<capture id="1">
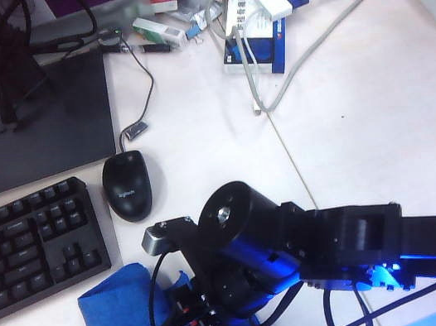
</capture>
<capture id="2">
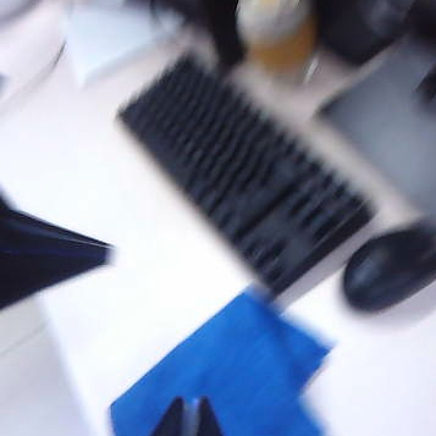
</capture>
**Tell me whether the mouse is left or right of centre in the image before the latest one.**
left

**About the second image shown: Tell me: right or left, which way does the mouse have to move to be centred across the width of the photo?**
left

